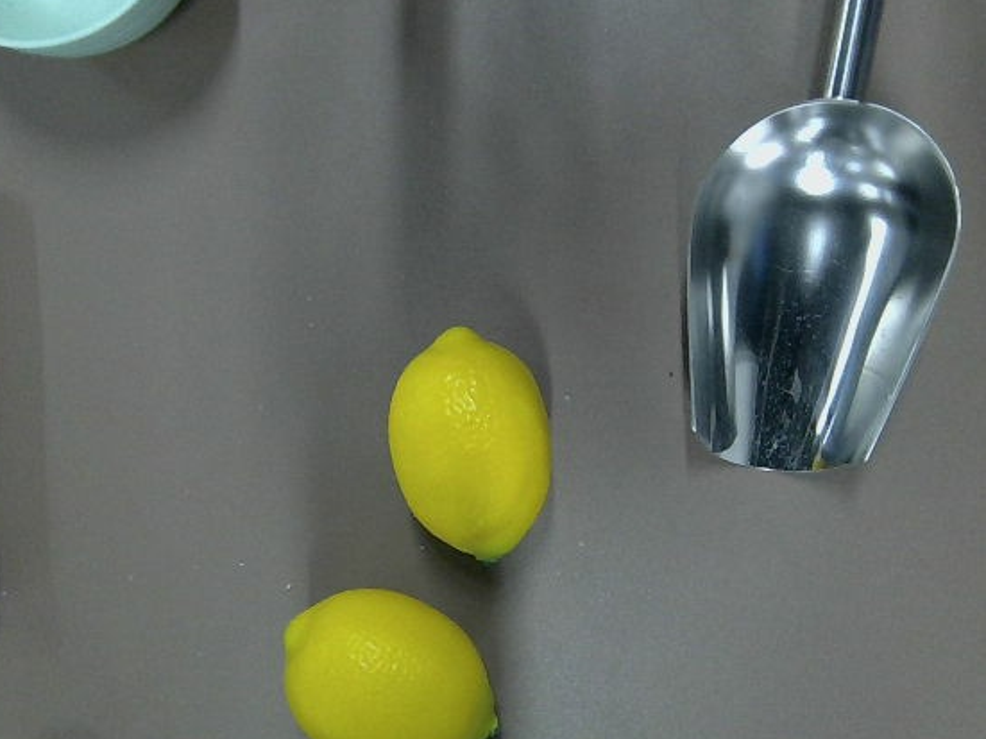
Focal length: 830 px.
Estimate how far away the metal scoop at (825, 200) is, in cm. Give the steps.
True size ≈ 9.3 cm
Endpoints: (717, 160), (954, 248)
Size in the image = √((954 - 717)² + (248 - 160)²) = 253 px
Distance = focal length · true size / size in the image = 830 · 9.3 / 253 = 30.5 cm
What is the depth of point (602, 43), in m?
0.366
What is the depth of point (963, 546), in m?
0.342
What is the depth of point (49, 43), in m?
0.340
